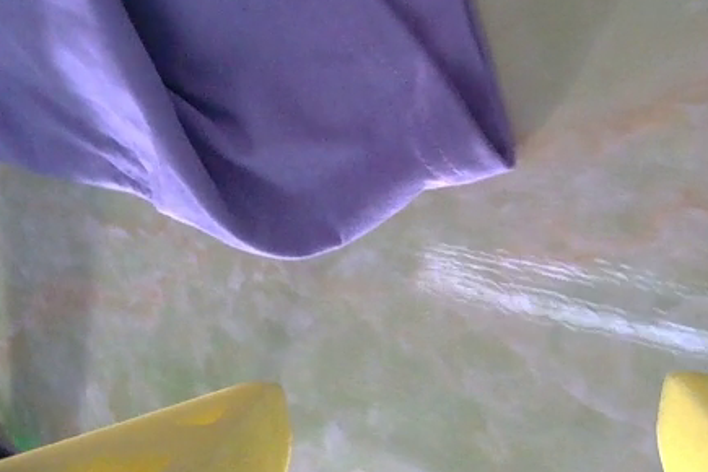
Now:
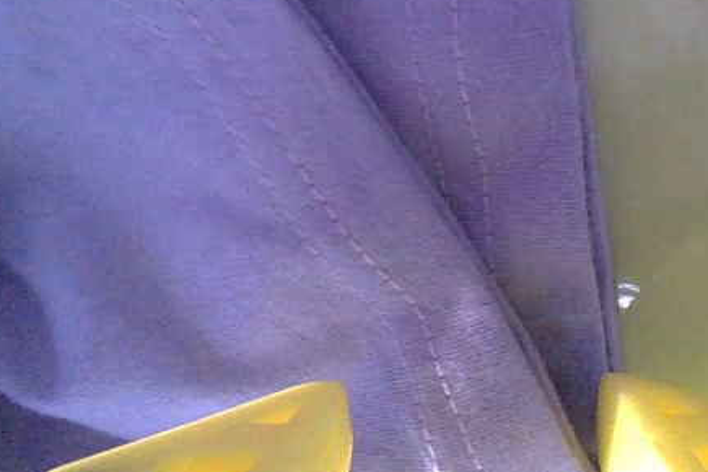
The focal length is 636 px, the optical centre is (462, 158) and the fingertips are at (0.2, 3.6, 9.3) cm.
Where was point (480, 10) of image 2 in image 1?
out of view
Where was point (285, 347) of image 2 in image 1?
[352, 116]
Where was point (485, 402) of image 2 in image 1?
[437, 118]
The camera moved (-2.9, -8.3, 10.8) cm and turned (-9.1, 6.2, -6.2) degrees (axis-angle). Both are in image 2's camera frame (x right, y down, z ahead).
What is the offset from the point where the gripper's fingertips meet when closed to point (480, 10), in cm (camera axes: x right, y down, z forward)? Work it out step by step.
Same point in image 1: out of view, so can't triangulate
Depth by eye ≈ 8.5 cm
Right of the camera = (x - centre x) × depth / focal length = (480 - 462) × 8.5 / 636 = 0.2 cm
Down from the camera = (y - centre y) × depth / focal length = (10 - 158) × 8.5 / 636 = -2.0 cm
From the fingertips = (right, down, depth) - fingertips = (0.2, -2.0, 8.5) - (0.2, 3.6, 9.3) = (0.0, -5.6, -0.8) cm
Would the fingertips close on that exact spot? no
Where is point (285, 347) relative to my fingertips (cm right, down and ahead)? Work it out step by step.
Same point in image 1: (352, 116)
Lens distortion: small
Without the rotation = (352, 116) rotated by (9.1, -6.2, 6.2) degrees = (287, -6)
Disparity in y = -6 - 347 = -353 px
Pixels from centre = -6 - 158 = -164 px
Depth = (focal length × move down - pixels from centre × move ahead) / disparity = (636 × (-8.3) - (-164) × 10.8) / (-353) = (-5278.8 - (-1771.2)) / (-353) = -3507.6 / (-353) = 9.9 cm
Right of the camera = (x - centre x) × depth / focal length = (285 - 462) × 9.9 / 636 = -2.8 cm
Down from the camera = (y - centre y) × depth / focal length = (347 - 158) × 9.9 / 636 = 2.9 cm
From the fingertips = (right, down, depth) - fingertips = (-2.8, 2.9, 9.9) - (0.2, 3.6, 9.3) = (-3.0, -0.7, 0.6) cm
Would the fingertips close on that exact spot? maybe
